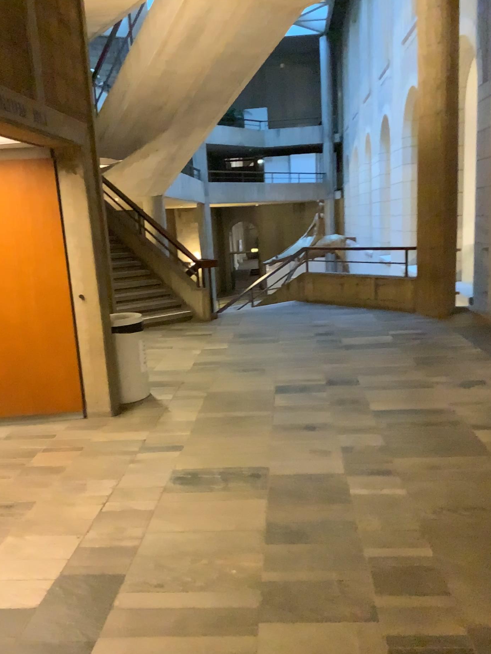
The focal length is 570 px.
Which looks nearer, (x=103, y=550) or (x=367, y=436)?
(x=103, y=550)

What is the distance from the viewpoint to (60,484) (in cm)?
340

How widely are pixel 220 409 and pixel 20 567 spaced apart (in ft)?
7.04

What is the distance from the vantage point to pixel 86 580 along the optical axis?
2.46 metres

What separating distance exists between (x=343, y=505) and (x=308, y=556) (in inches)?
19.0

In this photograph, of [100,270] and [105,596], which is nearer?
[105,596]

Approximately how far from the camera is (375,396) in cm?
463

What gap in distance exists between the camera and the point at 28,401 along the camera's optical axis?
4.54 m

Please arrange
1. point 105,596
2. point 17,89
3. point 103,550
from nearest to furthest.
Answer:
point 105,596
point 103,550
point 17,89

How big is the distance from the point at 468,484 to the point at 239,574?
4.65ft

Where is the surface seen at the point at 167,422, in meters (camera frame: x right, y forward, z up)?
(-0.60, 4.31, -0.73)

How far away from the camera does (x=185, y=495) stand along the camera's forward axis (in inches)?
124

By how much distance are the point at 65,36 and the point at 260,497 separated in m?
3.89

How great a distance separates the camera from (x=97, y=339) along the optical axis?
4468mm

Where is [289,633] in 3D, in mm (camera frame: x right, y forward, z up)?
(162, 2078, -1123)

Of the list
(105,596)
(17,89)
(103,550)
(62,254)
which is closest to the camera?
(105,596)

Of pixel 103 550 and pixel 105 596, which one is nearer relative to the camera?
pixel 105 596

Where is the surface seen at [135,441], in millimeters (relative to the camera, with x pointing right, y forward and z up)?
(-776, 3987, -805)

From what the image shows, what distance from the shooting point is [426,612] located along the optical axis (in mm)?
2128

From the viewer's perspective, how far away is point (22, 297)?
14.3 feet

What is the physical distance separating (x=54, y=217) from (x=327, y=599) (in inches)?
130

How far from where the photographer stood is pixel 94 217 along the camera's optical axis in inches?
170

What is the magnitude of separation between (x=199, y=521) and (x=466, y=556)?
49.7 inches
